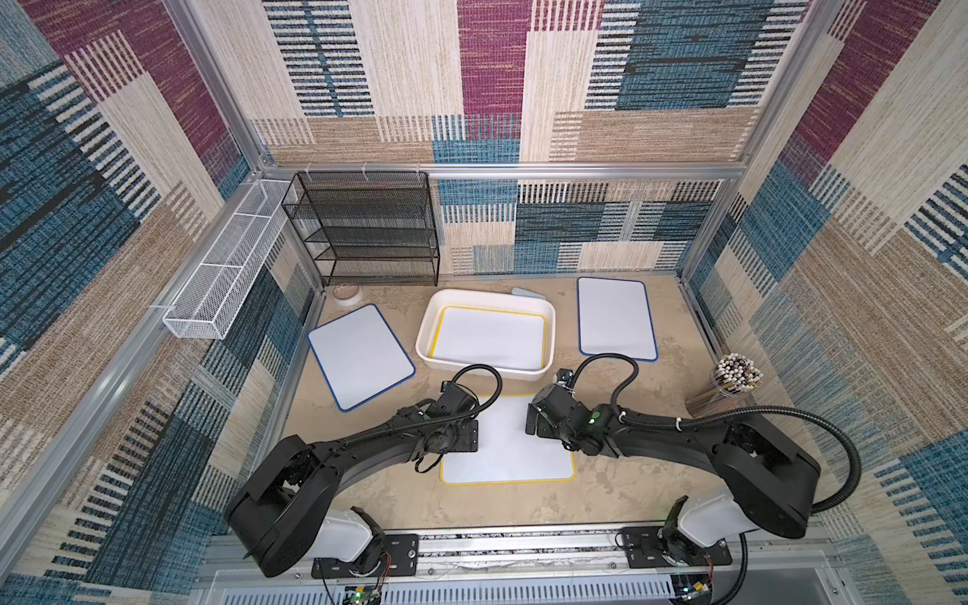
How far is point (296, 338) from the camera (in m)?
1.140
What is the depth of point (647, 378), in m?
0.997
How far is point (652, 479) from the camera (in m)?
0.840
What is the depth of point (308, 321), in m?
1.198
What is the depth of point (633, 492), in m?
0.826
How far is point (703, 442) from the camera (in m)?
0.491
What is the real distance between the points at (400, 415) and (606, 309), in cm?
74.0
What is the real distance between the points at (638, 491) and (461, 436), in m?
0.403
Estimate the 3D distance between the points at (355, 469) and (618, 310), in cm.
88.8
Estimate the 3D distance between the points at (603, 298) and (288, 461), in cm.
95.8
